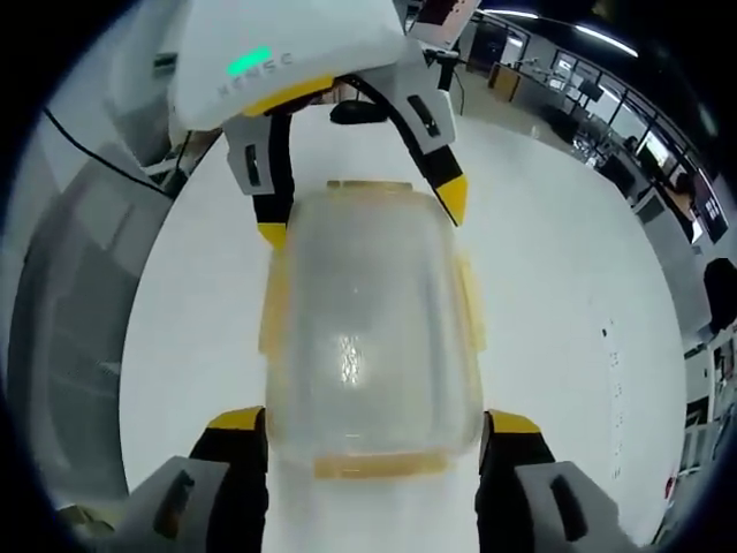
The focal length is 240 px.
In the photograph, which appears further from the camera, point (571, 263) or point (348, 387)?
point (571, 263)

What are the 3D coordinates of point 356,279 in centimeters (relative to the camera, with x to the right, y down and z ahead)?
(-1.0, -1.1, 17.4)

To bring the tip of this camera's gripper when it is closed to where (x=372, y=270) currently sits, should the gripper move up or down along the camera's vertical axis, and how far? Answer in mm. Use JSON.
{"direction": "up", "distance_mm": 73}

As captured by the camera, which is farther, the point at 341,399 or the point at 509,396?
the point at 509,396

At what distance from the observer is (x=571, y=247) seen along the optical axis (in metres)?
0.260

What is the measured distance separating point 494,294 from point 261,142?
228mm

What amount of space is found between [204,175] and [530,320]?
472mm

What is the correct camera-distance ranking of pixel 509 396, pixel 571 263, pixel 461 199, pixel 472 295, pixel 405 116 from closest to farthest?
pixel 405 116 → pixel 461 199 → pixel 509 396 → pixel 472 295 → pixel 571 263

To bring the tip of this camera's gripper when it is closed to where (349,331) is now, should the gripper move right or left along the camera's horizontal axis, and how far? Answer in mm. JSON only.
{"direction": "left", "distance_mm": 25}

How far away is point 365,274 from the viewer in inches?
6.91

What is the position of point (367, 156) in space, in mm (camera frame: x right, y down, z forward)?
(-3, -191, 295)

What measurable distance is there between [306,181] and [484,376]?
28.3 cm

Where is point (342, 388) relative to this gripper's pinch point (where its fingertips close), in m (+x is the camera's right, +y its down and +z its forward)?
(-0.029, 0.006, 0.020)

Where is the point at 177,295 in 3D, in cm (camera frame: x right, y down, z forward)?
(-19.8, 0.1, 19.3)

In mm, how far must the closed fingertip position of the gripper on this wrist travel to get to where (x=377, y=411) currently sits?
26

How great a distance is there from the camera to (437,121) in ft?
0.309

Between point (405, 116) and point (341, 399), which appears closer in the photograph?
point (405, 116)

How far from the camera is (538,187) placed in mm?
312

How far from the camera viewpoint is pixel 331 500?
13.2 centimetres

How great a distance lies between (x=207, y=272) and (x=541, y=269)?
0.370 m

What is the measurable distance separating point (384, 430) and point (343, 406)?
31 millimetres

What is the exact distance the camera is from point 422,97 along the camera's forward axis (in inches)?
3.29

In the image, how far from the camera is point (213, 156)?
0.988 ft

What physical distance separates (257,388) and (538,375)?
25.0 centimetres

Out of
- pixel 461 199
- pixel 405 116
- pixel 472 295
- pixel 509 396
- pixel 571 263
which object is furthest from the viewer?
pixel 571 263

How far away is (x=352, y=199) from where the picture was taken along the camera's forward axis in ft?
0.595

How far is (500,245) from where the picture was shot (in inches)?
9.55
